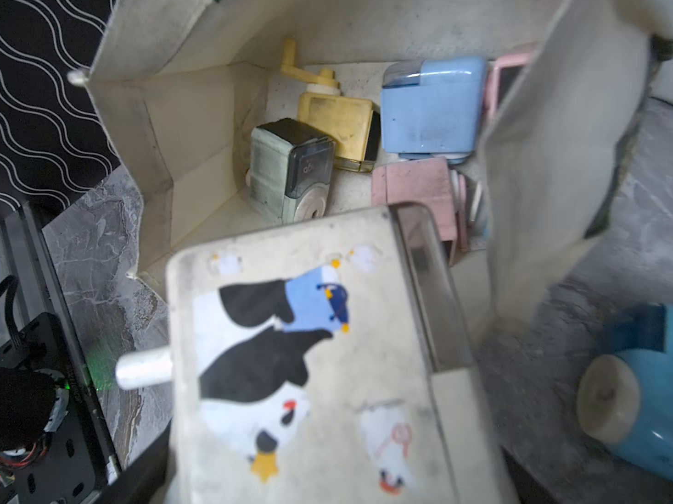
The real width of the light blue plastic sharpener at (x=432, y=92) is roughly 76 millimetres.
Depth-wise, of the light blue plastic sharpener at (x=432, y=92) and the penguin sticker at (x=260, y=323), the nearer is the penguin sticker.
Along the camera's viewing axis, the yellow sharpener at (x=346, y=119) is 270 millimetres out.
